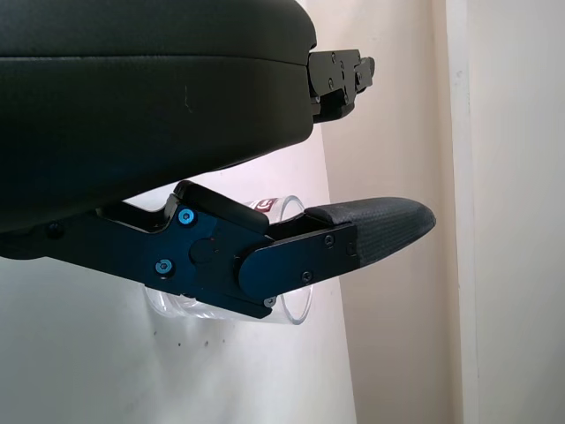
- Given 70 cm, is the spot at 440,25 nearer the camera than that? (yes/no)
- yes
- Given 30 cm, is the spot at 167,358 nearer the camera than that? (yes/no)
- yes
- Given 30 cm, is the spot at 432,158 nearer the camera than that? (yes/no)
- no
- Given 40 cm, is the spot at 493,323 nearer the camera than that? (yes/no)
- no
- Given 23 cm, is the spot at 88,405 nearer the camera than that? (yes/no)
- yes
